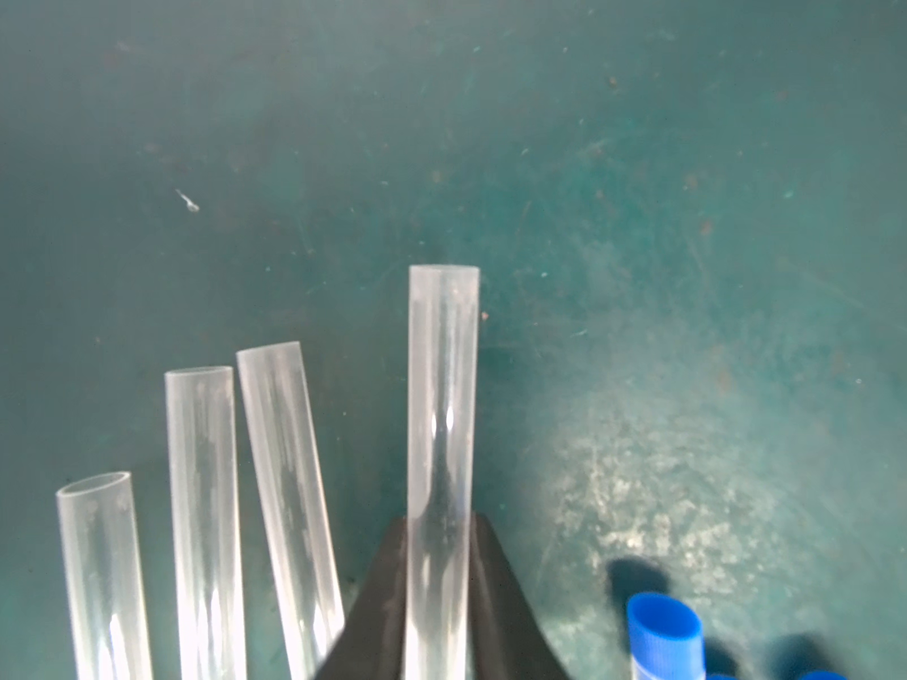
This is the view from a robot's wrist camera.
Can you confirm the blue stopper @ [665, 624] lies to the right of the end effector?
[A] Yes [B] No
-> A
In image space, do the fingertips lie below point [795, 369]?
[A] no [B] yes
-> B
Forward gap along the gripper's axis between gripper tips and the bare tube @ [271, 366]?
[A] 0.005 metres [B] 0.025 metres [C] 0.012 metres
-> B
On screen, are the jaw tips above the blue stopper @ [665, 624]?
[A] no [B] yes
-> B
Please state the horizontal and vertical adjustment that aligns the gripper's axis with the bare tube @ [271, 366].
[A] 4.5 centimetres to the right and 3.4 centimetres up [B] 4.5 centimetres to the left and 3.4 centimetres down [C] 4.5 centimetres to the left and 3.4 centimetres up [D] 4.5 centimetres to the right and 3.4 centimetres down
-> C
